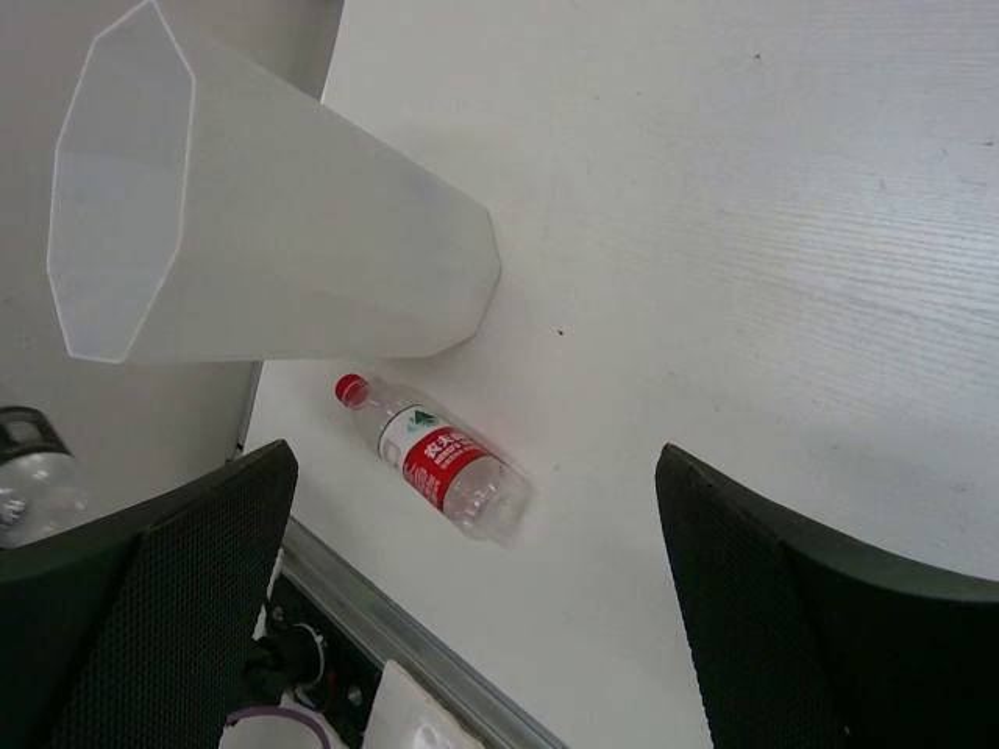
To grasp the bottle located at [459, 476], the jaws have to slide left.
Only counting the approach direction, the bottle located at [459, 476] is forward of the fingertip plane by 16.9 cm.
